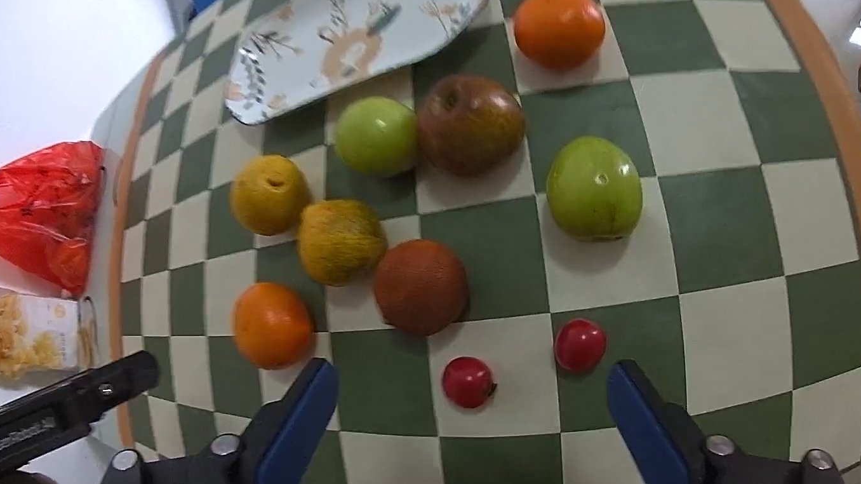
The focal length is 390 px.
Width across the brown fruit, please. Answer in millimetres. Roughly is fine.
=> 51 mm
How far does the green apple lie from the point of view of this shot in millimetres? Roughly is fine.
=> 185 mm
How long would a straight line from the brown fruit at pixel (420, 295) to the orange at pixel (559, 26) be in millimetres? Roughly is fine.
=> 179 mm
Looking at this photo, what's the depth of the orange in millimetres? Roughly is fine.
=> 204 mm
